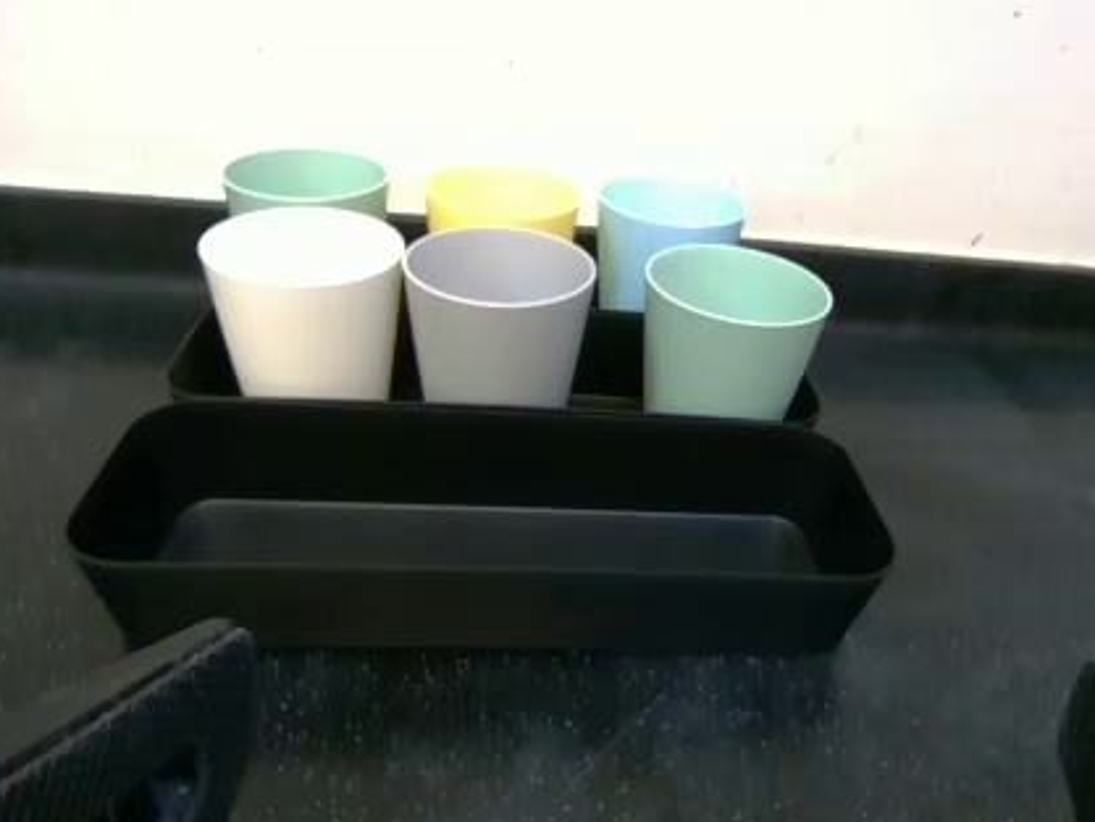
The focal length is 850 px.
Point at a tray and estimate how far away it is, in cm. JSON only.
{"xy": [340, 523], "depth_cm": 32.6}
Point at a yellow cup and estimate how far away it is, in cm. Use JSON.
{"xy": [473, 195], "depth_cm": 40.6}
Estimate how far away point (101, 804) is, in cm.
7.6
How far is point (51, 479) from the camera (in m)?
0.333
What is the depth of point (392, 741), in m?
0.251
